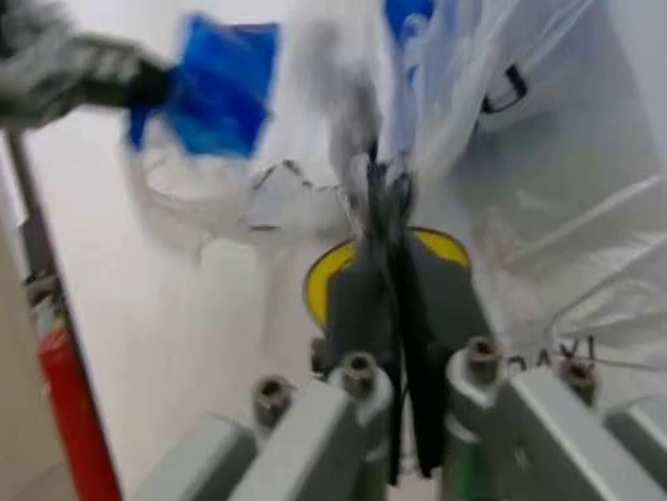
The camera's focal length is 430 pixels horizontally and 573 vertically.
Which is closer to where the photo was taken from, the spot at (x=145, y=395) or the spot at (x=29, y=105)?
The spot at (x=29, y=105).

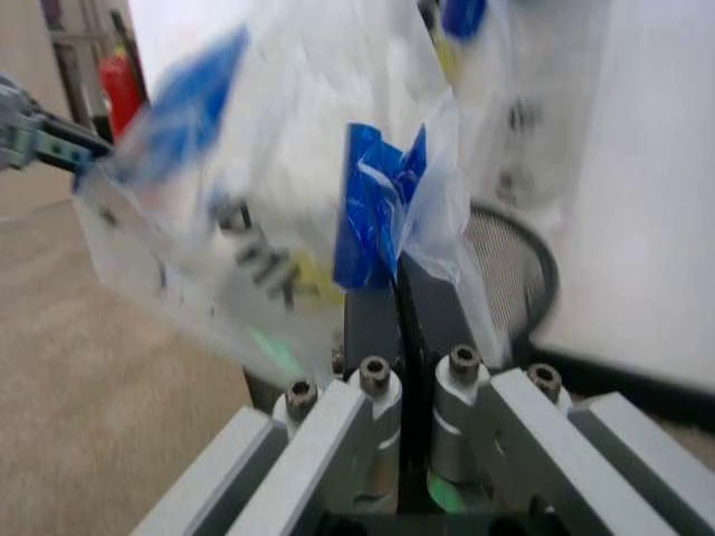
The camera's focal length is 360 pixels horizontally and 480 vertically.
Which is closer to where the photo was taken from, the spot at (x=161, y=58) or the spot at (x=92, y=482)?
The spot at (x=92, y=482).

